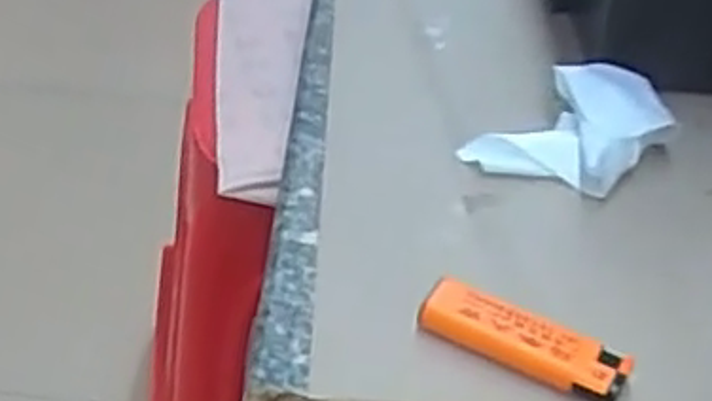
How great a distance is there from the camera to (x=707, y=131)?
0.55 m

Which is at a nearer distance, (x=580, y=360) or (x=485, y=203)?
(x=580, y=360)

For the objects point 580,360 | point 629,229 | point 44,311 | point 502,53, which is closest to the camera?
point 580,360

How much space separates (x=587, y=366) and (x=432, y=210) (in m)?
0.12

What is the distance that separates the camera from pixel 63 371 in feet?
6.86

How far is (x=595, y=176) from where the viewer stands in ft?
1.63

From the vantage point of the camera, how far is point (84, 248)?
201.0cm

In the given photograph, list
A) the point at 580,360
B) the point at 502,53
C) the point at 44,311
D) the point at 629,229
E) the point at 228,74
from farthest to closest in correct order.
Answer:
the point at 44,311 > the point at 502,53 > the point at 228,74 > the point at 629,229 > the point at 580,360

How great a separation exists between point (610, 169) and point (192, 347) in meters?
0.70

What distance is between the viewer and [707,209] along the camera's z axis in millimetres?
500

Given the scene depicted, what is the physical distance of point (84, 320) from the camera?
6.729 feet

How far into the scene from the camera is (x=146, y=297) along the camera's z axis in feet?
6.34

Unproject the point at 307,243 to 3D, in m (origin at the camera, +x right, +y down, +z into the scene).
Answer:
(-0.020, 0.018, 0.468)

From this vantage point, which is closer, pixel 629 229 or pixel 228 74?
pixel 629 229

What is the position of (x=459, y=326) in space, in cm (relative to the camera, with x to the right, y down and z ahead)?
(4.0, 4.9, 42.8)

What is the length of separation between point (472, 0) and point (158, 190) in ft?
2.78

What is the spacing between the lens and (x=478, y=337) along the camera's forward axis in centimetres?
42.7

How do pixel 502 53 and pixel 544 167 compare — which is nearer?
pixel 544 167

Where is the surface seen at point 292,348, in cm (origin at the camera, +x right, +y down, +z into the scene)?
(-2.4, 5.7, 42.3)

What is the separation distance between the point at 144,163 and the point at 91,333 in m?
0.44

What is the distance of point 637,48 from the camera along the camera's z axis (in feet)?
2.03

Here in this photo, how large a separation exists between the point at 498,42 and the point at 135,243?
0.99 metres

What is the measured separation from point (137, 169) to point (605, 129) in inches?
56.83
